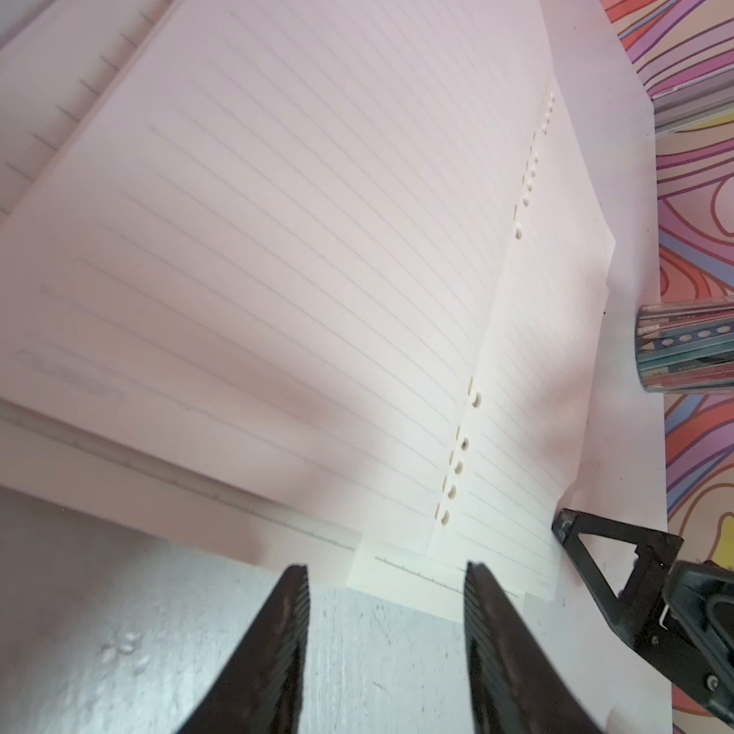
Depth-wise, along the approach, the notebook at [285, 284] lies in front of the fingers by 2.1 inches.
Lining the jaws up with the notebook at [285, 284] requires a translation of 1.1 inches to the left and 1.9 inches up.
